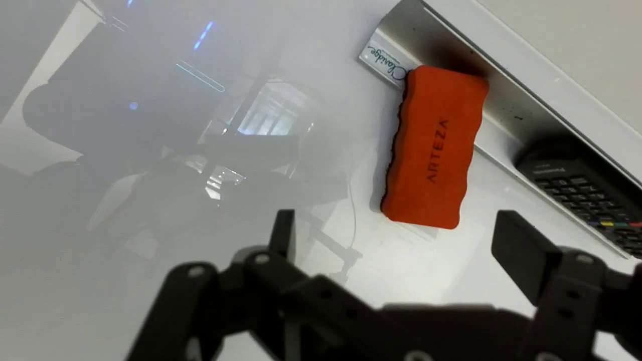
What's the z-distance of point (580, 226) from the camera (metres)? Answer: 0.329
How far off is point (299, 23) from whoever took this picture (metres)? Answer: 0.262
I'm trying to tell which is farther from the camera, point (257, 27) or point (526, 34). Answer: point (526, 34)
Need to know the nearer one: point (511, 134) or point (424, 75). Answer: point (424, 75)
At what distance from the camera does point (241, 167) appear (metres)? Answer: 0.270
